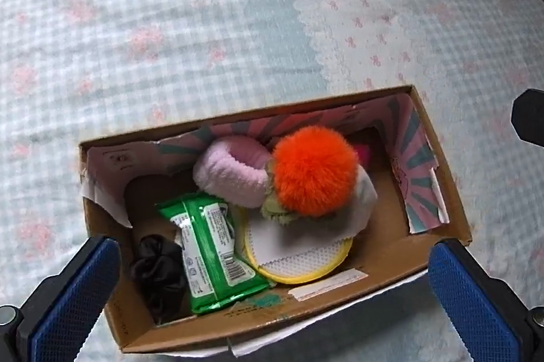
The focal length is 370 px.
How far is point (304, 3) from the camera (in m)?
0.469
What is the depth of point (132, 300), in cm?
27.3
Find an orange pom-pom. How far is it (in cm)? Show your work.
Pixel: (313, 164)
Edge pixels: (308, 215), (319, 126)
Apparent span = sqrt((319 - 308)**2 + (215 - 126)**2) = 90 px
True span ~ 7.3 cm
Distance from the camera = focal length * true span / apparent span = 370 * 7.3 / 90 = 30.0 cm
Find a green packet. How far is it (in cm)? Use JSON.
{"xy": [221, 279], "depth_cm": 30.7}
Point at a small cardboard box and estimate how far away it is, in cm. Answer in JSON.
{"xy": [128, 171], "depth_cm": 33.1}
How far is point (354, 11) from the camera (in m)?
0.477
